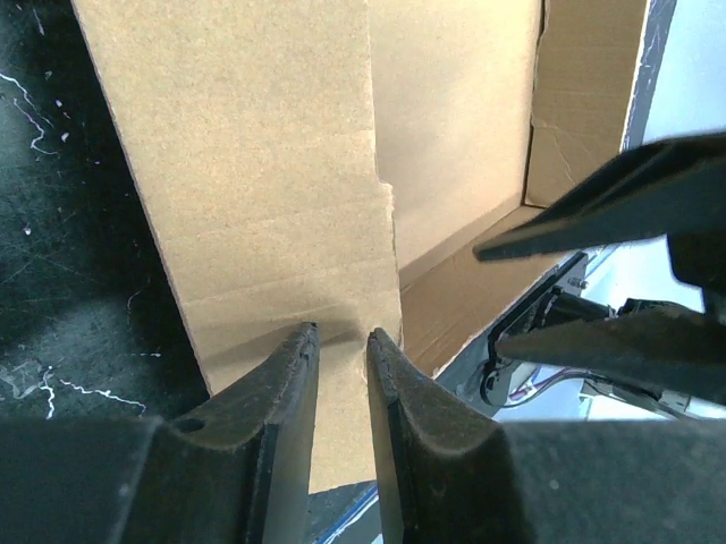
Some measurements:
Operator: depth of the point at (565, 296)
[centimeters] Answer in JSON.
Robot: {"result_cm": 48.8}
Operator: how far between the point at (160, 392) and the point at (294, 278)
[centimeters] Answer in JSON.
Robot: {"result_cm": 9.4}
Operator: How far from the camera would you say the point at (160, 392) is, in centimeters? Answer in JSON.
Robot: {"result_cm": 19.2}
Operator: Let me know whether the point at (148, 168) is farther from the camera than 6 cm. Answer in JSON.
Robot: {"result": true}
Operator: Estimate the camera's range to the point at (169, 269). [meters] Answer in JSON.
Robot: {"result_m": 0.126}
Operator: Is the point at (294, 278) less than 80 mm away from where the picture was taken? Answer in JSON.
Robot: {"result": false}
